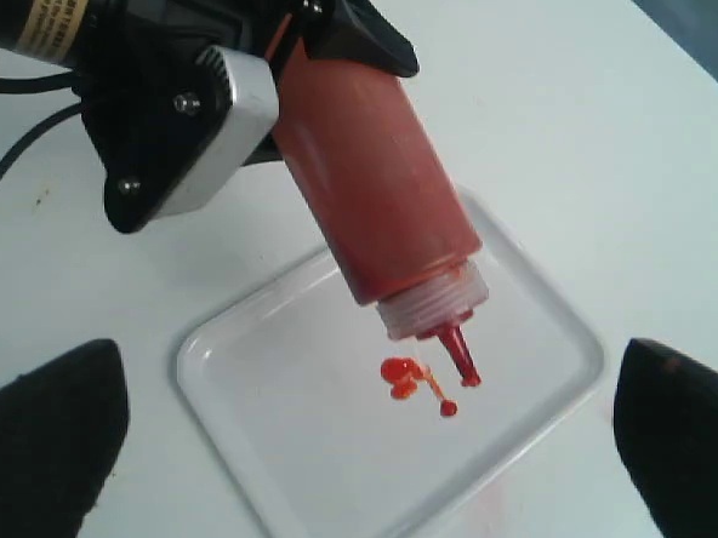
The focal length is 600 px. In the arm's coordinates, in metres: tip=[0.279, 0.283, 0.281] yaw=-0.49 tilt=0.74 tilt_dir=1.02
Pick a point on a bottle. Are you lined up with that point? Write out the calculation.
Bottle: at (352, 139)
Where the gripper would land if lowered straight down: (327, 462)
Offset right in the image ≈ -0.001 m
Offset up in the image ≈ 0.110 m
Image right, in the arm's axes = (cos(yaw), sin(yaw)) = (cos(-0.49), sin(-0.49)) = (0.882, -0.471)
Image up, in the arm's axes = (-sin(yaw), cos(yaw)) = (0.471, 0.882)
Move = offset right · image right + offset up · image up = -0.001 · (0.882, -0.471) + 0.110 · (0.471, 0.882) = (0.051, 0.097) m
Goal = tip + move = (0.279, 0.283) + (0.051, 0.097) = (0.330, 0.380) m
Length of the move = √(0.051² + 0.097²) = 0.110 m
Lined up (within 0.02 m)? 0.110 ≥ 0.02, so no
